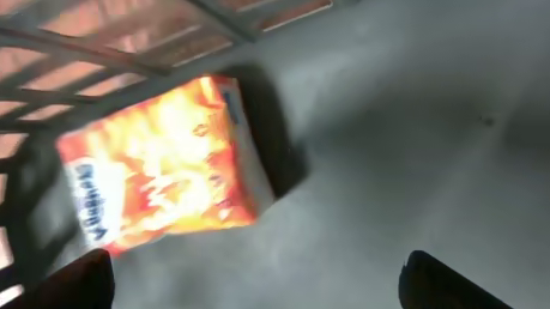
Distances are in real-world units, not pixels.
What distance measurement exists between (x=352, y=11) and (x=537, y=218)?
3.66 inches

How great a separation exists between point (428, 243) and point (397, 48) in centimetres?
7.1

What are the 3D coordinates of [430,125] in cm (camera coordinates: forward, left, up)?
(13.8, -5.4, 1.0)

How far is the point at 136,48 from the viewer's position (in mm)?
117

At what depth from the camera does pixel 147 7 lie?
0.303ft

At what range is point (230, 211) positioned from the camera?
13.2cm

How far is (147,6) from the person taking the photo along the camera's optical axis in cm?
9.2

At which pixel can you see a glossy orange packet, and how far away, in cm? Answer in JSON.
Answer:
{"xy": [162, 177], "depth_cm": 13.8}

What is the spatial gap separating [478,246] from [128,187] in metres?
0.127

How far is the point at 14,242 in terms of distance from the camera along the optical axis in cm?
18.0

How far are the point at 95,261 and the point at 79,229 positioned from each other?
0.113 m

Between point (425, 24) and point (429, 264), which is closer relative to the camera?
point (429, 264)

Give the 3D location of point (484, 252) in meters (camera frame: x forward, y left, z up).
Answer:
(0.140, -0.072, -0.034)

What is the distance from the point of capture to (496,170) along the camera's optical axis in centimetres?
13.4

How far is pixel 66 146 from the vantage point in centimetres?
14.9

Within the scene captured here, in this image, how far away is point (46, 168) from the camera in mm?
181

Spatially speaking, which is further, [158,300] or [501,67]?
[158,300]

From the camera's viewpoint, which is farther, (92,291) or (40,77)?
(40,77)
